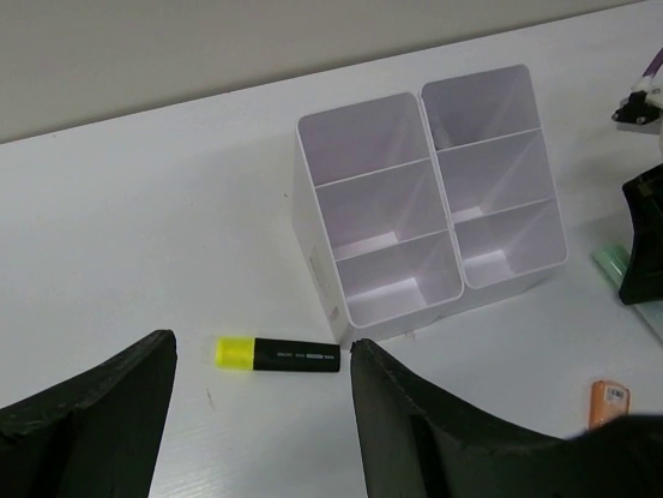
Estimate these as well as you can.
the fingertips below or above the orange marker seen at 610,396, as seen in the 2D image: above
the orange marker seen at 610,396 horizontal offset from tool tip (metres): right 0.281
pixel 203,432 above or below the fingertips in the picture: below
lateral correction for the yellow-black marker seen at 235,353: left
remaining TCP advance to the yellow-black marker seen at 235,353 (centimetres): 12.7
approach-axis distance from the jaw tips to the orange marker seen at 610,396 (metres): 0.100
